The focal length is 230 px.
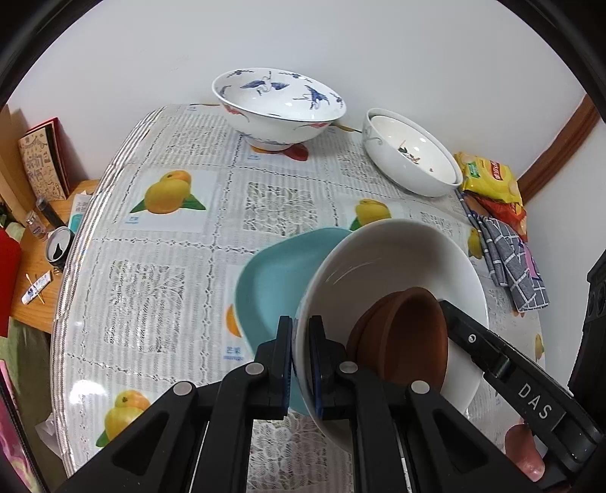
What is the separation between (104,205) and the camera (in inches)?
7.59

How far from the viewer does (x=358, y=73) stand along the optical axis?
292 millimetres

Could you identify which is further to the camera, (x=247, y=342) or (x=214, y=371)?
(x=214, y=371)

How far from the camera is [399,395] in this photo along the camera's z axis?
0.065 m

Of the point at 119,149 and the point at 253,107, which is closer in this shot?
the point at 119,149

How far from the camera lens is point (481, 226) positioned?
1.132 feet

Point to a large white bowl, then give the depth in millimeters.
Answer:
[394,258], 134 millimeters

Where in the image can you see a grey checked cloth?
[508,258]

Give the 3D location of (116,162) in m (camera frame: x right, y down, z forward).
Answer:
(-0.247, -0.136, 0.221)

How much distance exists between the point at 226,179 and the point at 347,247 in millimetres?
201

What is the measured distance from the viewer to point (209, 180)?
0.799 ft

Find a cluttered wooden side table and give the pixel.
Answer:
(34,250)

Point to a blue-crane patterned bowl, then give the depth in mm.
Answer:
(278,106), 314 mm

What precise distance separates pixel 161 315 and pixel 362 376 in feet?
0.563

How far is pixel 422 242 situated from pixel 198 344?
0.180 m

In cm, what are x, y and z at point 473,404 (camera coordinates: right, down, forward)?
(23.6, 19.0, 20.5)

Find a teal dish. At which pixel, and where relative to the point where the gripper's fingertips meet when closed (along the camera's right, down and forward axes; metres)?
[277, 281], offset (-0.018, -0.020, 0.064)

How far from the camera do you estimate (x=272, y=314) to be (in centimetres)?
18.5

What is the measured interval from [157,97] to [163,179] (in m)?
0.232

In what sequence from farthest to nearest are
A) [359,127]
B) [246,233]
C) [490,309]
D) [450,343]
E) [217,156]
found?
[359,127], [490,309], [217,156], [246,233], [450,343]

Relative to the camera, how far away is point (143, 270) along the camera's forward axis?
181 millimetres

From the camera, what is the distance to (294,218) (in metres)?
0.250
